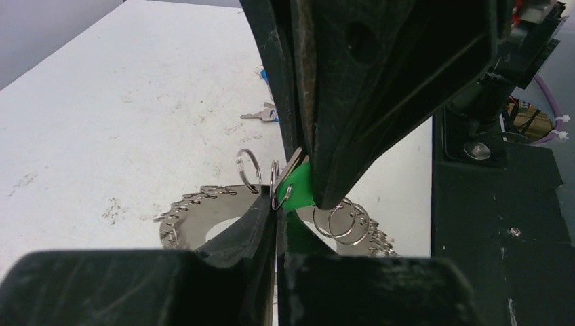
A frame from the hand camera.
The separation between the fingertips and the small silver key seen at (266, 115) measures 287 mm.
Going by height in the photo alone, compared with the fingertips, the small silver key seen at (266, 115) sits higher.
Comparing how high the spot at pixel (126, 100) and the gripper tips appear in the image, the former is higher.
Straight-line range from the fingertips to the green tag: 36 mm.
